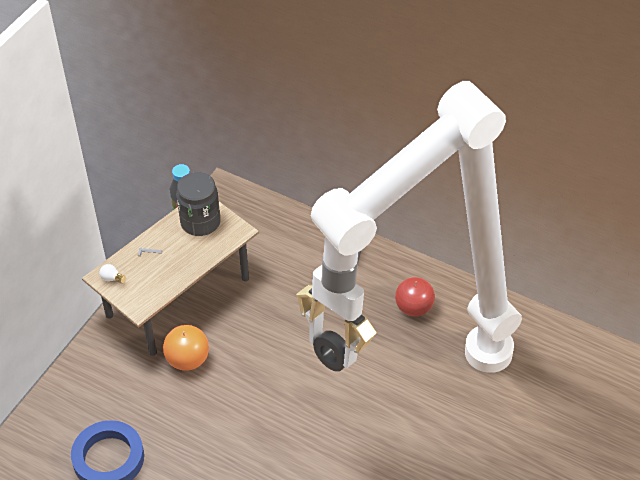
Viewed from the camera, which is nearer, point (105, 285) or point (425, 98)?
point (105, 285)

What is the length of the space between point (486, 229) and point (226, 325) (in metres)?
0.577

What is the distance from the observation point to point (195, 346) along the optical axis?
215.0 cm

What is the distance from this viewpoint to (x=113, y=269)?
215.2cm

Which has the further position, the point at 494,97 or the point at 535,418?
the point at 494,97

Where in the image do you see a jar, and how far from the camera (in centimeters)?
(198, 204), 216.2 centimeters

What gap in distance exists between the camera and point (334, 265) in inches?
68.81

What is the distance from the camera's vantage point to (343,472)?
206.7 cm

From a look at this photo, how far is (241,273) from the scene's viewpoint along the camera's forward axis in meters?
2.303

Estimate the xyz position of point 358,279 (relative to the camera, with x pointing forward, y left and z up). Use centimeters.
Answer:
(231.6, -6.9, -7.1)

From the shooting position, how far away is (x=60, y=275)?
9.348 ft

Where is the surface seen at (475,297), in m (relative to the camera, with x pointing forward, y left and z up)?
(2.112, -0.253, -0.094)

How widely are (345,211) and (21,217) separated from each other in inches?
44.26

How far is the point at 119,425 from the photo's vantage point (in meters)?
2.100

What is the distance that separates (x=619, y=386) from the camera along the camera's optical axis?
2.164 meters

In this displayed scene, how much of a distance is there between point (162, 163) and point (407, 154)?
5.753ft

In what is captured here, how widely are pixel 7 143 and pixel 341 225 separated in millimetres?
1023

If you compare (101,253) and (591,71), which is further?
(591,71)
